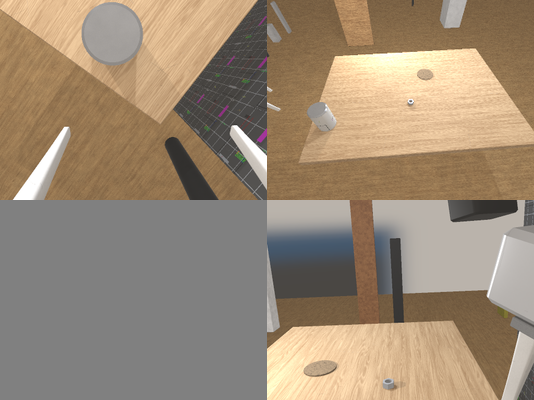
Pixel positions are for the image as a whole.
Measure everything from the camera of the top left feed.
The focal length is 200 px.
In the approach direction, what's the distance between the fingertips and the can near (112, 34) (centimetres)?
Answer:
Roughly 14.6 cm.
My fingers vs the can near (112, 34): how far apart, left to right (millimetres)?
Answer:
Looks like 34 mm left.
